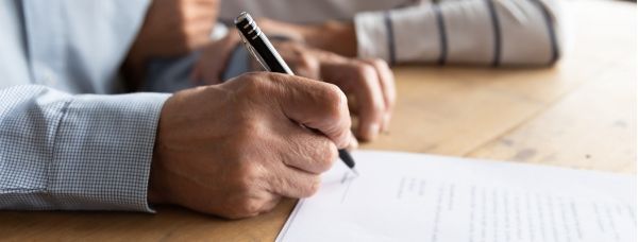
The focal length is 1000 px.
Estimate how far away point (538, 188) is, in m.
0.722
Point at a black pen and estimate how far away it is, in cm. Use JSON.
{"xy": [271, 61], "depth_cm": 69.2}
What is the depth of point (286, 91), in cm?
66.2
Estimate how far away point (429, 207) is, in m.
0.692
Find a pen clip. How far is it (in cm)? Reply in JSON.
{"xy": [254, 52], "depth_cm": 68.8}
